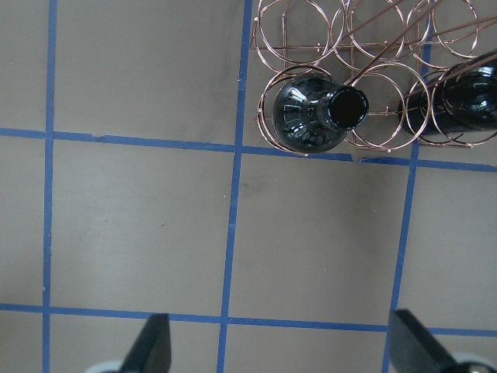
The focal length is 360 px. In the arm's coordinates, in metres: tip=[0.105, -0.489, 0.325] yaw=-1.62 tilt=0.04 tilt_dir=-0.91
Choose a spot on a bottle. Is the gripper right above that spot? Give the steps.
Bottle: at (313, 126)
Where the gripper would land: (253, 213)
Error right in the image ≈ 0.043 m
Error up in the image ≈ 0.097 m
Image right, in the arm's axes = (cos(yaw), sin(yaw)) = (cos(-1.62), sin(-1.62)) = (-0.049, -0.999)
Image up, in the arm's axes = (-sin(yaw), cos(yaw)) = (0.999, -0.049)
Move = error right × image right + error up × image up = 0.043 × (-0.049, -0.999) + 0.097 × (0.999, -0.049) = (0.095, -0.048) m
New position = tip + move = (0.105, -0.489) + (0.095, -0.048) = (0.200, -0.537) m
Distance to move = √(0.095² + (-0.048)²) = 0.106 m
Lined up (within 0.02 m)? 0.106 ≥ 0.02, so no
